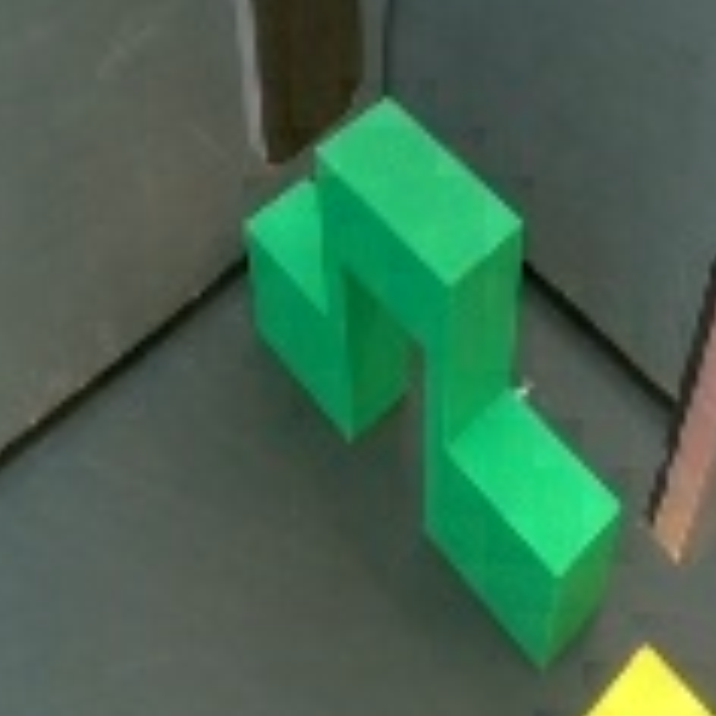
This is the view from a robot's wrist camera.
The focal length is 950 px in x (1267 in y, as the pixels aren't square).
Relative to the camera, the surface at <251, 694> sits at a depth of 313mm.
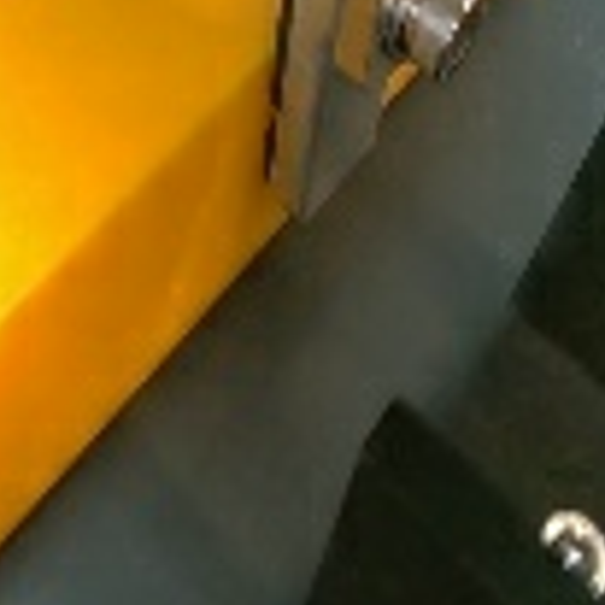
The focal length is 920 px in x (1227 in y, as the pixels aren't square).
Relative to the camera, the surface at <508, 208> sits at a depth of 170mm.
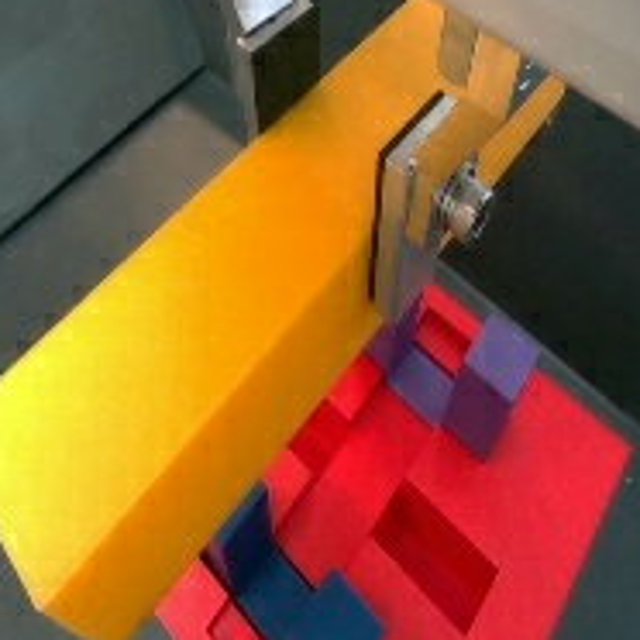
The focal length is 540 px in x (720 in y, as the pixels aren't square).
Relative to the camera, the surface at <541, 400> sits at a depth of 327mm.
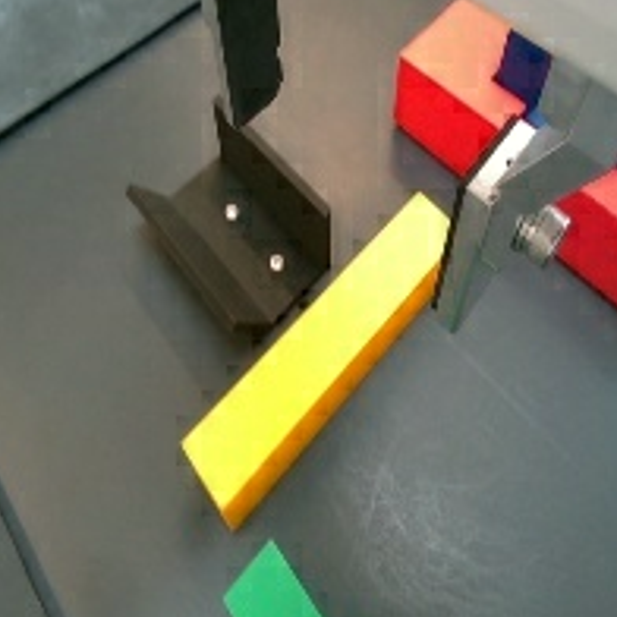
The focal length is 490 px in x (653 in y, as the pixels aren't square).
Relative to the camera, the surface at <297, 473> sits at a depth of 298mm.
